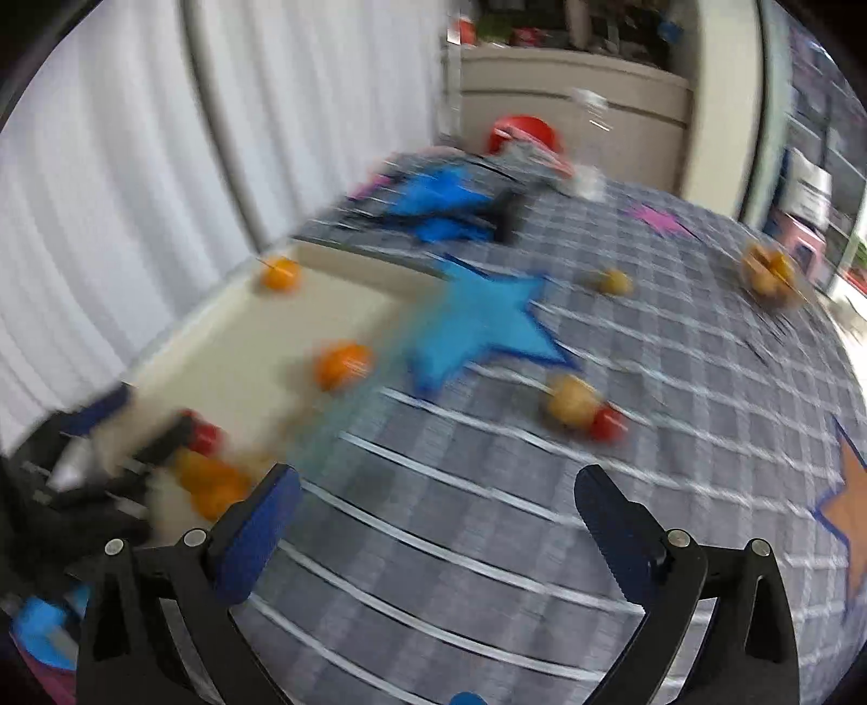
Is the blue star @ (486, 316) nearer to the camera than the orange tomato @ (344, 363), or the other way round? The orange tomato.
What does the orange tomato @ (344, 363) measure lengthwise? A rough figure will do. About 35 mm.
I'd like the distance from the camera to the red tomato @ (609, 424). A rough figure will do. About 164 mm.
In three-dimensional space, how far apart are the yellow fruit @ (573, 402) and the orange tomato @ (344, 363)? A rough figure will do. About 129 mm.
Tell me the distance from the camera to the yellow fruit @ (573, 402). A rough figure will do. About 170 mm.
